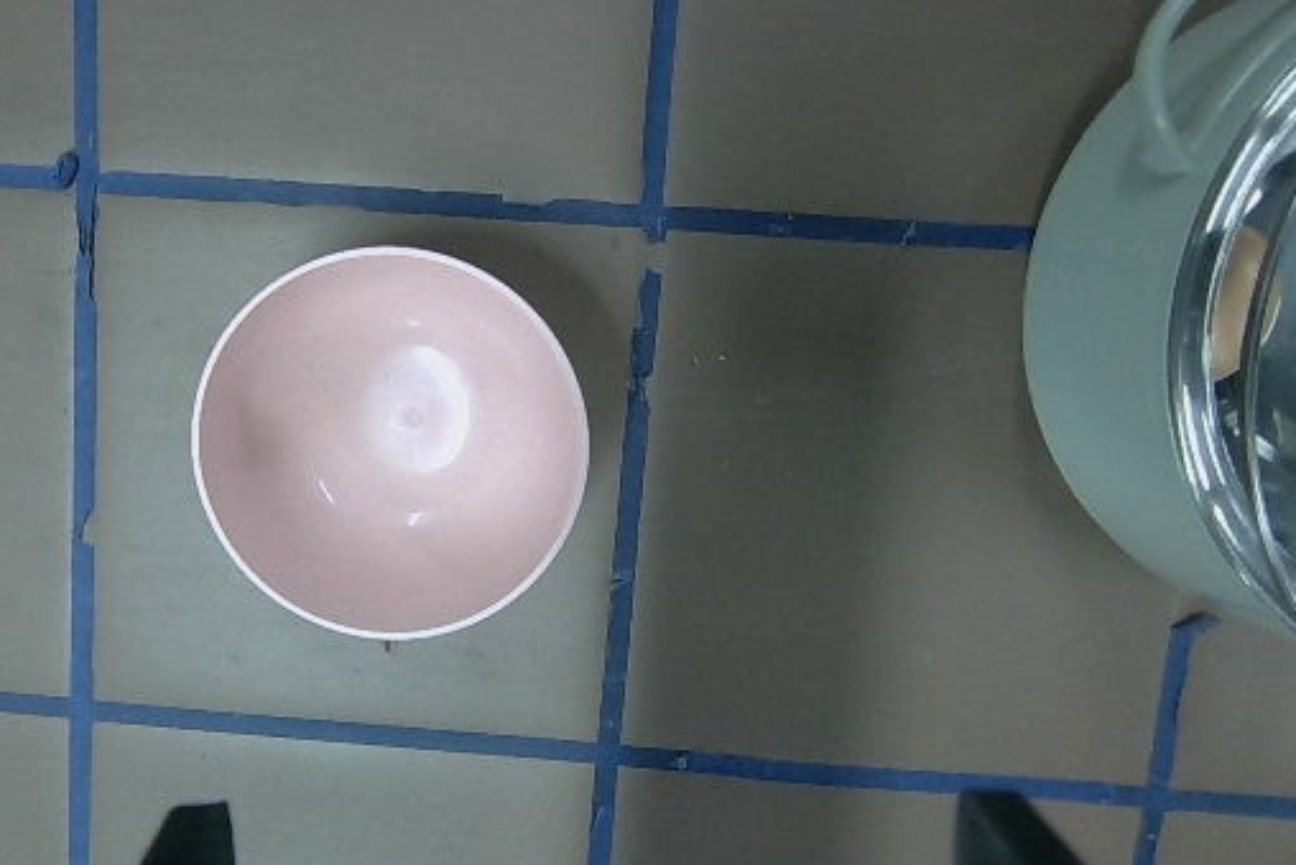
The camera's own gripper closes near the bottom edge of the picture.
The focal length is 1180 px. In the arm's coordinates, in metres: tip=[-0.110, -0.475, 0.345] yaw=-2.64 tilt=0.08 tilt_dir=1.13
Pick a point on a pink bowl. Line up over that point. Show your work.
Pink bowl: pixel (394, 429)
Where the gripper would land: (575, 442)
Gap right in the image ≈ -0.078 m
Gap up in the image ≈ -0.004 m
Image right, in the arm's axes = (cos(yaw), sin(yaw)) = (cos(-2.64), sin(-2.64)) = (-0.877, -0.481)
Image up, in the arm's axes = (-sin(yaw), cos(yaw)) = (0.481, -0.877)
Move = gap right × image right + gap up × image up = -0.078 × (-0.877, -0.481) + (-0.004) × (0.481, -0.877) = (0.066, 0.041) m
Target = tip + move = (-0.110, -0.475) + (0.066, 0.041) = (-0.044, -0.434) m
Length of the move = √(0.066² + 0.041²) = 0.078 m
Lined up before moving (within 0.02 m)? 0.078 ≥ 0.02, so no
